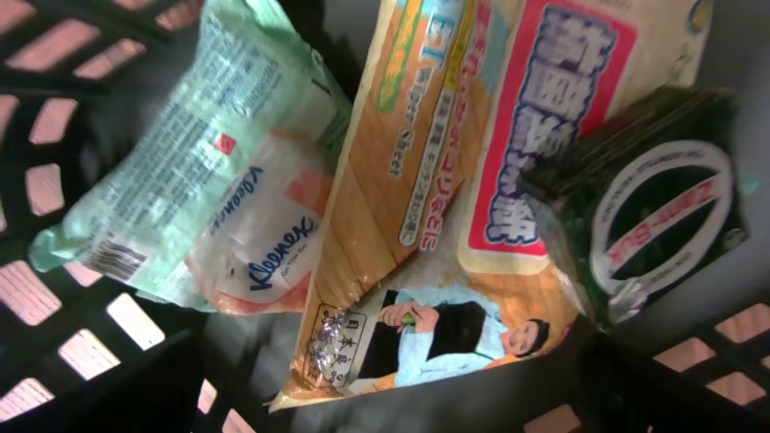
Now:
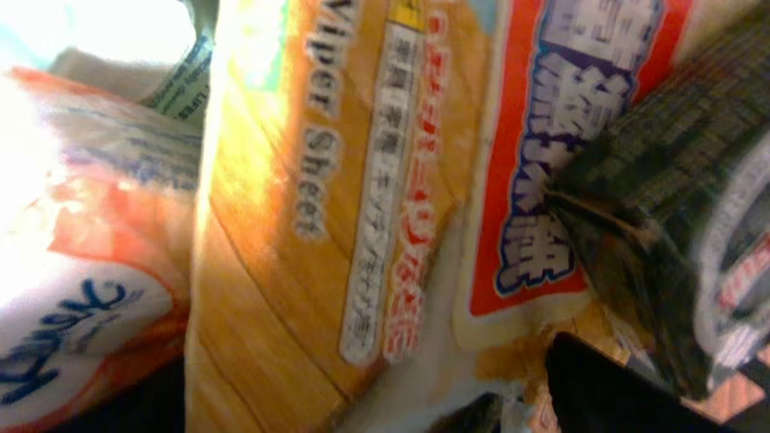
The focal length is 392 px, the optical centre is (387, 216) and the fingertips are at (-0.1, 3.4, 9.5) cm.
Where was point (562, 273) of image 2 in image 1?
[530, 240]
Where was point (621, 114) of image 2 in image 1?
[569, 145]
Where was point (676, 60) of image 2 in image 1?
[605, 118]
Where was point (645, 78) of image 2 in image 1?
[584, 126]
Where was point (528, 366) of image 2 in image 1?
[505, 297]
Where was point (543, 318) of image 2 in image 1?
[517, 267]
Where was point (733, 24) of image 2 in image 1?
[636, 103]
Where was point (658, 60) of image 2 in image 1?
[594, 117]
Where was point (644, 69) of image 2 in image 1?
[583, 121]
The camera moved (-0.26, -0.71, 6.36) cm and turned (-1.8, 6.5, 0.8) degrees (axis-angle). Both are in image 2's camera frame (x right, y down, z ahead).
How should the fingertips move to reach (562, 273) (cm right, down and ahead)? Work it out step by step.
Same point in image 1: (530, 240)
Lens distortion: small
Without the rotation = (530, 240) rotated by (1.8, -6.5, -0.8) degrees = (481, 225)
Disparity in x = 481 - 562 = -81 px
Pixels from centre = 481 - 387 = 94 px
Depth = (focal length * move right - pixels from centre * move ahead) / disparity = (392 * (-0.26) - 94 * 6.36) / (-81) = (-101.92 - 597.84) / (-81) = -699.76 / (-81) = 8.6 cm
Right of the camera = (x - centre x) * depth / focal length = (562 - 387) * 8.6 / 392 = 3.8 cm
Down from the camera = (y - centre y) * depth / focal length = (273 - 216) * 8.6 / 392 = 1.3 cm
From the fingertips = (right, down, depth) - fingertips = (3.8, 1.3, 8.6) - (-0.1, 3.4, 9.5) = (3.9, -2.1, -0.9) cm
Between the fingers? no
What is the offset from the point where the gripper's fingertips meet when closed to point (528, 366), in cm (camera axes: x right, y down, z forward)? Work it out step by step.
Same point in image 1: (505, 297)
Lens distortion: small
Without the rotation = (505, 297) rotated by (1.8, -6.5, -0.8) degrees = (458, 281)
Disparity in y = 281 - 366 = -85 px
Pixels from centre = 281 - 216 = 65 px
Depth = (focal length * move down - pixels from centre * move ahead) / disparity = (392 * (-0.71) - 65 * 6.36) / (-85) = (-278.32 - 413.4) / (-85) = -691.72 / (-85) = 8.1 cm
Right of the camera = (x - centre x) * depth / focal length = (528 - 387) * 8.1 / 392 = 2.9 cm
Down from the camera = (y - centre y) * depth / focal length = (366 - 216) * 8.1 / 392 = 3.1 cm
From the fingertips = (right, down, depth) - fingertips = (2.9, 3.1, 8.1) - (-0.1, 3.4, 9.5) = (3.0, -0.3, -1.4) cm
Between the fingers? maybe
